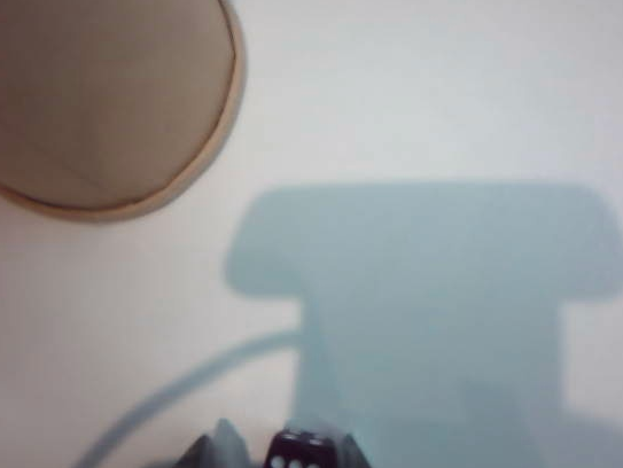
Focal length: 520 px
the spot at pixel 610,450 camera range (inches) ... 4.0
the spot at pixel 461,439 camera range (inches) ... 4.2
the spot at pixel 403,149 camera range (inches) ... 4.6
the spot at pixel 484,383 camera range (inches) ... 4.2
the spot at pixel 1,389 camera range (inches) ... 4.8
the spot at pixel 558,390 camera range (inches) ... 4.1
